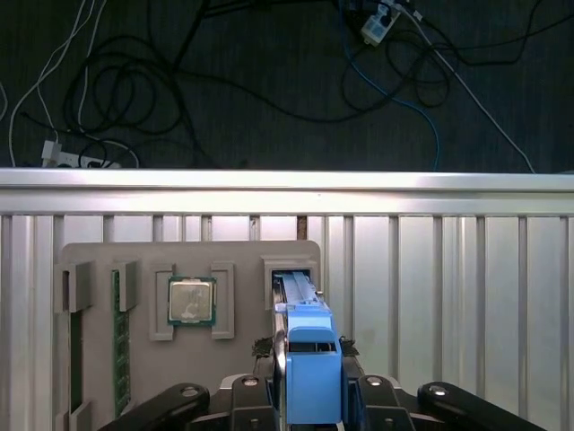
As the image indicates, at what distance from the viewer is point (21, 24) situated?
1077mm

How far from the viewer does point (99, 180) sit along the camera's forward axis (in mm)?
286

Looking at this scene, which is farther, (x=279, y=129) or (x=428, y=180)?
(x=279, y=129)

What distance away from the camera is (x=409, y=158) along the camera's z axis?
114.7 cm

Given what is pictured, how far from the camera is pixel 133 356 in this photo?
280 mm

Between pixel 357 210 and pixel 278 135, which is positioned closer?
pixel 357 210

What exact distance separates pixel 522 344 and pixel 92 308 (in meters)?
0.37

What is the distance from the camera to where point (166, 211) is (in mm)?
291

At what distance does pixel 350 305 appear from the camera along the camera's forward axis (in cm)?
30.1

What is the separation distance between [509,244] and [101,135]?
1124 millimetres

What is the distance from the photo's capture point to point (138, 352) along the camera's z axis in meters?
0.28

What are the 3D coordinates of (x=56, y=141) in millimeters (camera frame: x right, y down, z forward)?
(-705, -240, 1076)

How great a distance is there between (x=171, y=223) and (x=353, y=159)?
0.92 meters

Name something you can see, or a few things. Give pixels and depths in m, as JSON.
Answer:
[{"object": "green memory stick", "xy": [119, 337], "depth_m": 0.262}, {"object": "processor chip", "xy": [190, 301], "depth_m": 0.272}, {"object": "grey holder plate", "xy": [135, 260], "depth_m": 0.279}, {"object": "disk", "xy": [305, 314], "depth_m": 0.153}]

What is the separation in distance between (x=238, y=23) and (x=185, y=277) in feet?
3.48

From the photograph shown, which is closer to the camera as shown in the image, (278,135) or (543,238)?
(543,238)

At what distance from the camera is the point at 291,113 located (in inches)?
43.92

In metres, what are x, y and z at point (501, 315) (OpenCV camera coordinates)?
(0.190, 0.085, 0.311)
